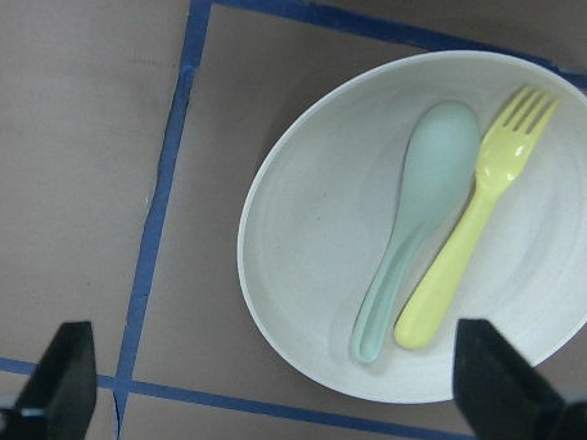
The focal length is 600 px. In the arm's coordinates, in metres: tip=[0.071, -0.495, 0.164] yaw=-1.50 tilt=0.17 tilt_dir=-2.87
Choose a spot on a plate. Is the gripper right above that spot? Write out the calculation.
Plate: pixel (320, 202)
Where the gripper would land: (247, 148)
Offset right in the picture ~ 0.039 m
Offset up in the picture ~ -0.032 m
Picture right, in the arm's axes = (cos(yaw), sin(yaw)) = (cos(-1.50), sin(-1.50)) = (0.071, -0.997)
Picture up, in the arm's axes = (-sin(yaw), cos(yaw)) = (0.997, 0.071)
Move = offset right * picture right + offset up * picture up = 0.039 * (0.071, -0.997) + (-0.032) * (0.997, 0.071) = (-0.029, -0.041) m
New position = tip + move = (0.071, -0.495) + (-0.029, -0.041) = (0.042, -0.536) m
Length of the move = sqrt((-0.029)**2 + (-0.041)**2) = 0.050 m
Lined up (within 0.02 m)? 0.050 >= 0.02, so no
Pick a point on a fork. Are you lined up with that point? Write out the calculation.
Fork: pixel (509, 143)
Where the gripper would land: (247, 148)
Offset right in the picture ~ 0.131 m
Offset up in the picture ~ 0.003 m
Picture right, in the arm's axes = (cos(yaw), sin(yaw)) = (cos(-1.50), sin(-1.50)) = (0.071, -0.997)
Picture up, in the arm's axes = (-sin(yaw), cos(yaw)) = (0.997, 0.071)
Move = offset right * picture right + offset up * picture up = 0.131 * (0.071, -0.997) + 0.003 * (0.997, 0.071) = (0.012, -0.130) m
New position = tip + move = (0.071, -0.495) + (0.012, -0.130) = (0.083, -0.625) m
Length of the move = sqrt(0.012**2 + (-0.130)**2) = 0.131 m
Lined up (within 0.02 m)? 0.131 >= 0.02, so no
